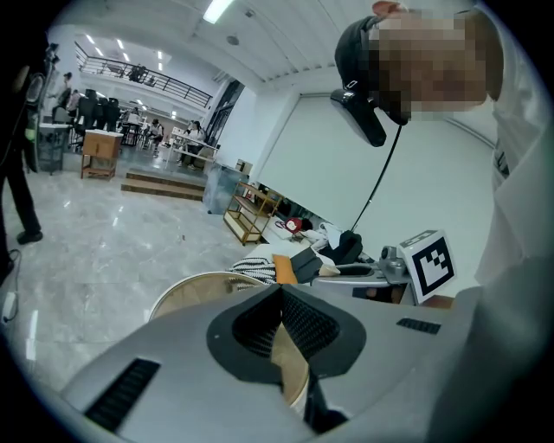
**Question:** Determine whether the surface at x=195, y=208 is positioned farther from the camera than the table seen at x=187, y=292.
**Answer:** Yep

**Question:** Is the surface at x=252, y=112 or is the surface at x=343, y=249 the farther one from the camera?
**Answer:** The surface at x=252, y=112

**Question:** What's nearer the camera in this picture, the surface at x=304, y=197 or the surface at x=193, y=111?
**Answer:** The surface at x=304, y=197

